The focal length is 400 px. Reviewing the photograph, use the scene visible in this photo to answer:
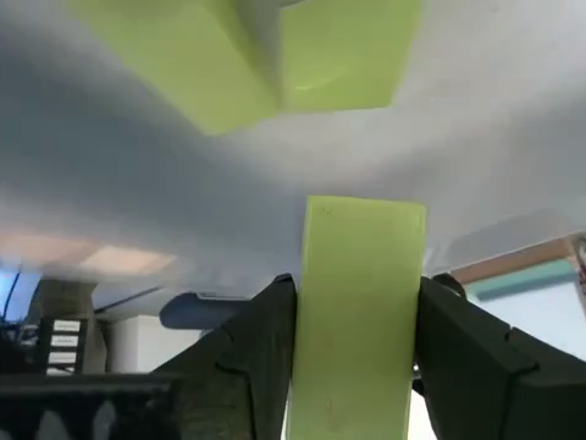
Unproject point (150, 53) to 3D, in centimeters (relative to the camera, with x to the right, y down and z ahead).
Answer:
(-3.5, -4.1, 10.0)

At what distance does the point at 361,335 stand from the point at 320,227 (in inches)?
1.00

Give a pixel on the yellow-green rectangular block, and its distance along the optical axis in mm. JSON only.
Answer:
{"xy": [359, 304], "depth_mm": 87}

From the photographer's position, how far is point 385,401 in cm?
8.6

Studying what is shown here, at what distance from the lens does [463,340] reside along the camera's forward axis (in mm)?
70

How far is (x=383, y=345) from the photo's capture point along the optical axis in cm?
8.6

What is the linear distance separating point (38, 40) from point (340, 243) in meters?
0.107

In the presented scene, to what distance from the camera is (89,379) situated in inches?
1.46

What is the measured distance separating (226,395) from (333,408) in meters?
0.044

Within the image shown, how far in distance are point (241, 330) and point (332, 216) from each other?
0.107 feet

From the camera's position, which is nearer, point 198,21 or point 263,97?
point 198,21

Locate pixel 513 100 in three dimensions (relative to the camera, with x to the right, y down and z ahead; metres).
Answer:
(0.090, -0.048, 0.155)

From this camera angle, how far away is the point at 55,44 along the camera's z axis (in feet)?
0.396

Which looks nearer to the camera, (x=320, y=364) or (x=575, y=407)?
(x=575, y=407)

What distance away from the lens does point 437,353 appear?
0.081 metres

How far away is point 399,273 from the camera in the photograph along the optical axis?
0.288ft

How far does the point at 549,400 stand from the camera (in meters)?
0.048

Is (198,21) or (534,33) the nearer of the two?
(198,21)
